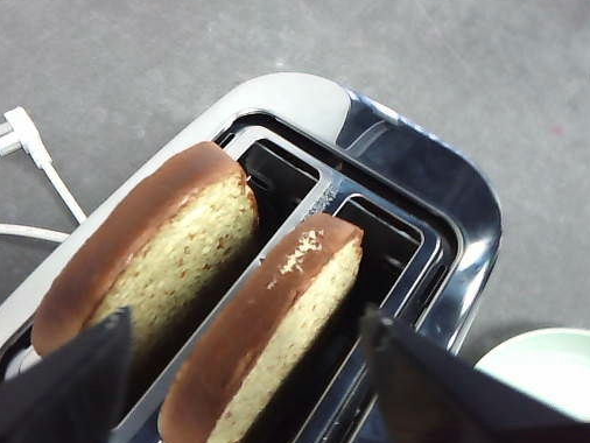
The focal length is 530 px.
The toaster seen at [317, 148] is on the left or the right of the end effector?

right

In the wrist-mounted camera's picture, how far above or below the tool's aim does the bread seen at [253, 344] appear?

down: 16 millimetres

In the tool frame, what's the up-or-down component of the offset to the toaster seen at [317, 148] from the tool axis?

up: 15 millimetres

distance from camera to the toaster seen at [317, 148]?

246 millimetres

